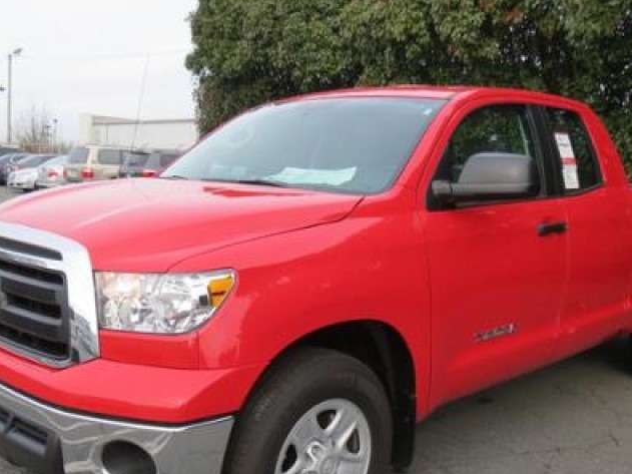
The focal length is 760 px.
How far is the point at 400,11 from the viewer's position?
30.6 ft

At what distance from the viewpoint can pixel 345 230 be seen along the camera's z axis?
287 centimetres

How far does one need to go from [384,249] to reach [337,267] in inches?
10.8

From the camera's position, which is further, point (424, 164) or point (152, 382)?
point (424, 164)

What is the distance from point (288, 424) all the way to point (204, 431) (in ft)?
1.09

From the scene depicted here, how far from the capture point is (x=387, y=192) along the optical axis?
3139mm

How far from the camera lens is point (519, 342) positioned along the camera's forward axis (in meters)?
3.75

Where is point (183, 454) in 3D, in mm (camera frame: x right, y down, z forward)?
(-423, 696, 2386)

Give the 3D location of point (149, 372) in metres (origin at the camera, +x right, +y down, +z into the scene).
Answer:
(-0.54, 0.44, 2.43)

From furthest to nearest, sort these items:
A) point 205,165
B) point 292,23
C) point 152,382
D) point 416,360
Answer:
point 292,23, point 205,165, point 416,360, point 152,382

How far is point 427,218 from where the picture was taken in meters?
3.20

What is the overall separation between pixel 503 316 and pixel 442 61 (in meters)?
6.58

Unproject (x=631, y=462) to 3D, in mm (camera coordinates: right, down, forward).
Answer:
(1657, 1185, 3954)

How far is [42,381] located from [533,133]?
9.43ft

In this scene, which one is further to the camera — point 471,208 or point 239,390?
point 471,208

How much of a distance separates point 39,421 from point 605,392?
3901 mm

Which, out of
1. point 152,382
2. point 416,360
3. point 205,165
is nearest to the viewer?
point 152,382

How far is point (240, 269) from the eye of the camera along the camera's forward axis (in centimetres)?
252

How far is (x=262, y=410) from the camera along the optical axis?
8.43 ft

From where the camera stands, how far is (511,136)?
13.5ft

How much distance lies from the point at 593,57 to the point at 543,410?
4284 millimetres

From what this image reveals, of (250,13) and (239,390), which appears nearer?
(239,390)

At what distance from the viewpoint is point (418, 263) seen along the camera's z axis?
3103mm
